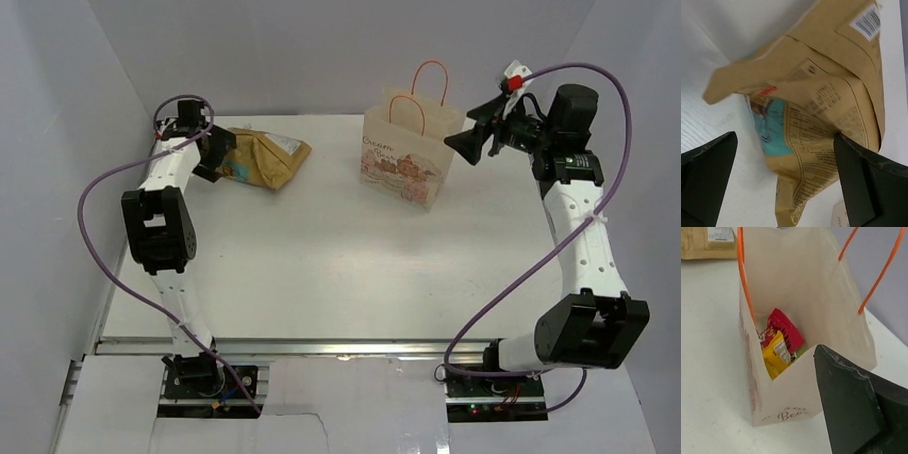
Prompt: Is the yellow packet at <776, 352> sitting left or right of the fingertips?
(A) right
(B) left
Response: A

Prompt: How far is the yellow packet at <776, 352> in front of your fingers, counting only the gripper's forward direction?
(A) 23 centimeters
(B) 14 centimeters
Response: B

